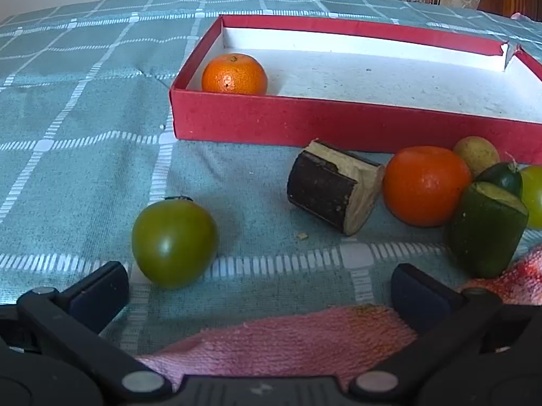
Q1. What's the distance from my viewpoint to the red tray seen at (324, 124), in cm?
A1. The z-distance from the camera to the red tray seen at (324, 124) is 22.3 cm.

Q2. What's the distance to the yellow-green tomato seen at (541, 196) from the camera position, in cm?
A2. From where the picture was taken, the yellow-green tomato seen at (541, 196) is about 16.6 cm away.

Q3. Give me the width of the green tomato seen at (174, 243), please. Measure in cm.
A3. The physical width of the green tomato seen at (174, 243) comes out to 3.4 cm.

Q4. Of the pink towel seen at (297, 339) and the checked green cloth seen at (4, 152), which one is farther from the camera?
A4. Of the checked green cloth seen at (4, 152) and the pink towel seen at (297, 339), the more distant from the viewpoint is the checked green cloth.

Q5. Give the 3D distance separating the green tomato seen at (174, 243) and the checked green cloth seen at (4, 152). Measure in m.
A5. The vector from the green tomato seen at (174, 243) to the checked green cloth seen at (4, 152) has a length of 0.171 m.

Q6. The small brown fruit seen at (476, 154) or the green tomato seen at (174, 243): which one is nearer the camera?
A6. Comparing the small brown fruit seen at (476, 154) with the green tomato seen at (174, 243), the nearer to the camera is the green tomato.

